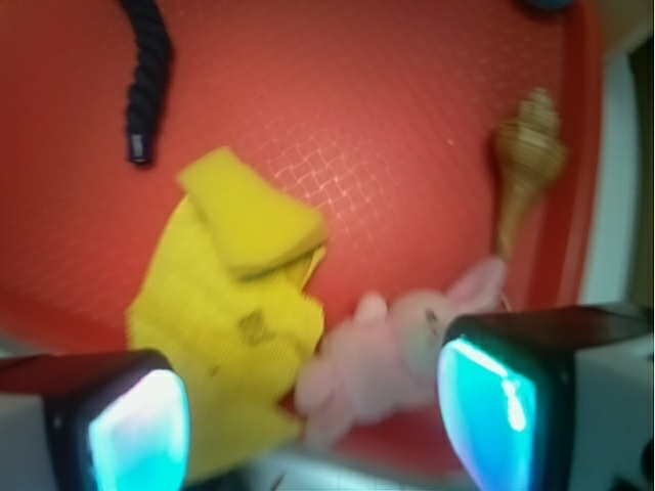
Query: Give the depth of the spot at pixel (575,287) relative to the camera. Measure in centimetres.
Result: Around 15.0 centimetres
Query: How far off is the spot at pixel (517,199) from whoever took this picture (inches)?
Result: Around 6.2 inches
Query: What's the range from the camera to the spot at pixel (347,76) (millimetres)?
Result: Around 173 millimetres
